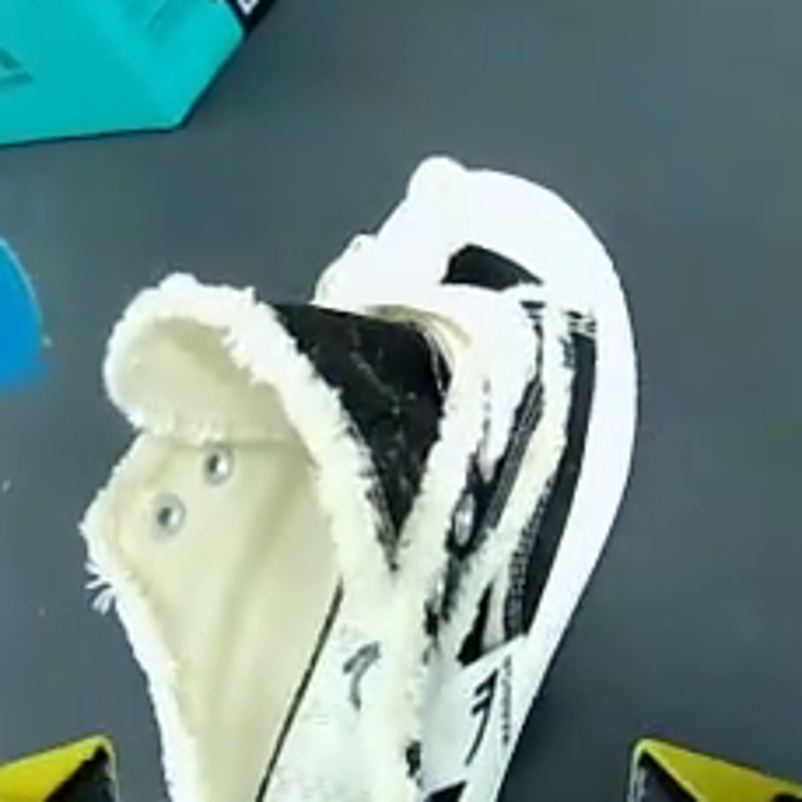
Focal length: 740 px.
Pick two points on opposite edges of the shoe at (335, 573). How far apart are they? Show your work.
Actual span ≈ 13.5 cm
Opposite edges: (86, 542), (576, 604)
Apparent span = √((576 − 86)² + (604 − 542)²) = 494 px
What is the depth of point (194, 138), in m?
0.382
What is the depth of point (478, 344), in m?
0.177
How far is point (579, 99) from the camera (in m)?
0.296
